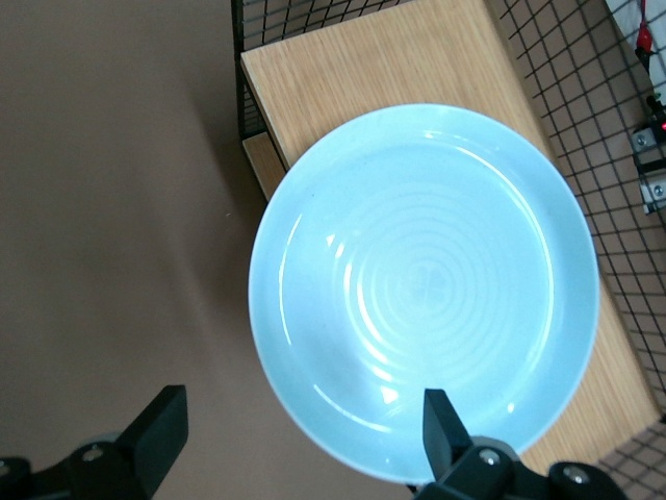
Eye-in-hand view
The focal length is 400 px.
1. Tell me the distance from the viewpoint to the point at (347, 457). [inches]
7.3in
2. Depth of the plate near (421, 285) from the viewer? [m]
0.213m
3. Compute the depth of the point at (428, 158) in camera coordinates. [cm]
21.5cm
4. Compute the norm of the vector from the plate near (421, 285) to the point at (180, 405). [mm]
128mm
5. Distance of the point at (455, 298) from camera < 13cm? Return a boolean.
false
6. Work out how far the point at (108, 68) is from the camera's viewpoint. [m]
0.338m
